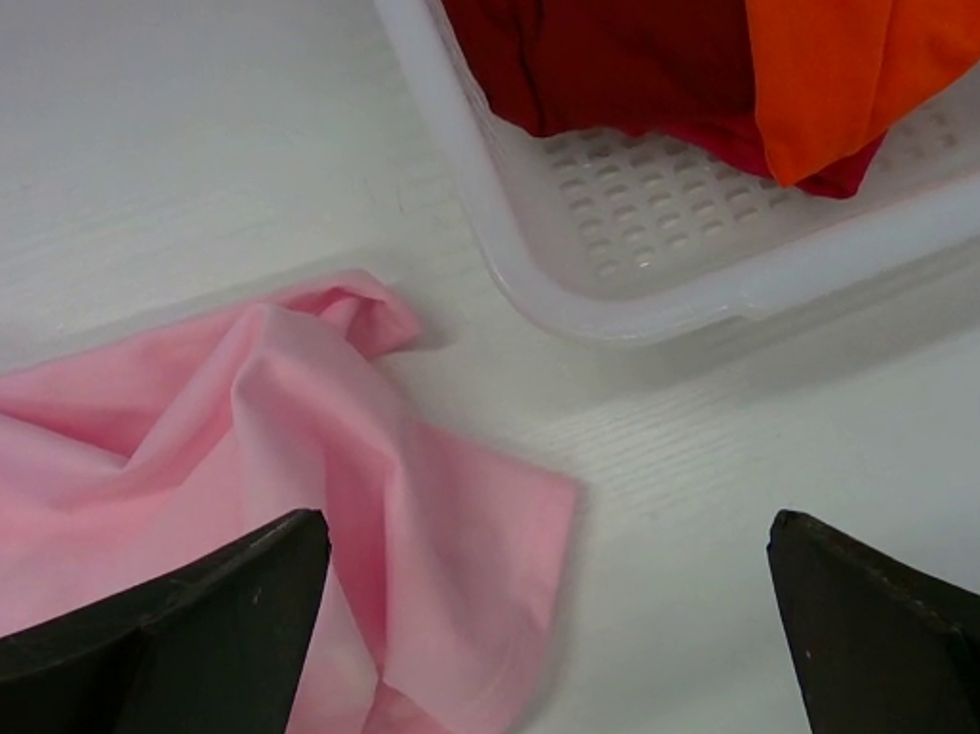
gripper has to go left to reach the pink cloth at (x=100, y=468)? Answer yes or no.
yes
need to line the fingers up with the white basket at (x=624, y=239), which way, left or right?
It's right for the white basket at (x=624, y=239).
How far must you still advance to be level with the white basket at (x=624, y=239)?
Roughly 0.178 m ahead of the tips.
